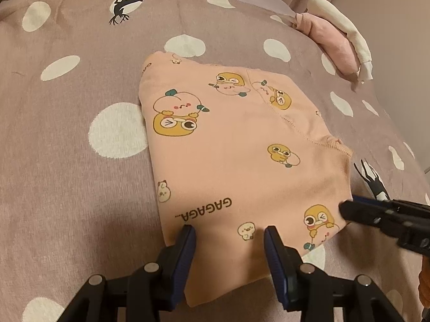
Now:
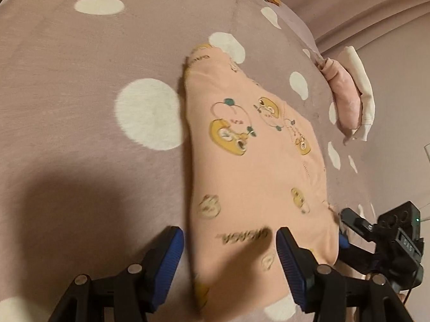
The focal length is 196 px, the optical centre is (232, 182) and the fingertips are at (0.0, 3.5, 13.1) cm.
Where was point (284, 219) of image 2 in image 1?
[260, 180]
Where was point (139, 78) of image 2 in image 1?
[104, 108]
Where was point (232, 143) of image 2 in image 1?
[177, 127]
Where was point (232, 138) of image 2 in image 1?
[177, 122]
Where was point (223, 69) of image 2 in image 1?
[164, 67]
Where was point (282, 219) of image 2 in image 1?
[257, 182]
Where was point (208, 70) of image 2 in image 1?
[150, 76]
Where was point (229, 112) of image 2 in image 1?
[172, 101]
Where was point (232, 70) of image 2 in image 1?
[174, 63]
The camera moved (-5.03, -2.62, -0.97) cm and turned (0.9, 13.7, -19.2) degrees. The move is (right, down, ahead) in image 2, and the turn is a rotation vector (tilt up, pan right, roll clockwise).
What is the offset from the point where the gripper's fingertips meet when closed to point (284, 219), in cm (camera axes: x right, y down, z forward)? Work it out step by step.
Match in image 1: (260, 180)
Lens distortion: small
Without the rotation = (260, 180) rotated by (-0.9, -13.7, 19.2) degrees = (212, 185)
Disparity in x = 212 - 284 = -72 px
Pixels from centre = 212 - 232 = -20 px
Depth = (focal length * move right - pixels from centre * move ahead) / disparity = (196 * (-5.03) - (-20) * (-0.97)) / (-72) = (-985.88 - 19.4) / (-72) = -1005.28 / (-72) = 14.0 cm
Right of the camera ~ 3.9 cm
Down from the camera ~ 2.7 cm
Offset = (right, down, depth) - fingertips = (3.9, 2.7, 14.0) - (0.0, 3.5, 13.1) = (3.9, -0.8, 0.9) cm
Between the fingers? maybe
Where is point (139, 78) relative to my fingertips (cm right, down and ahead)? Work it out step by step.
Match in image 1: (104, 108)
Lens distortion: too large to triangulate
Estimated depth ~ 13.6 cm
Right of the camera ~ -7.8 cm
Down from the camera ~ -8.9 cm
Offset = (right, down, depth) - fingertips = (-7.8, -8.9, 13.6) - (0.0, 3.5, 13.1) = (-7.8, -12.4, 0.5) cm
Between the fingers? no
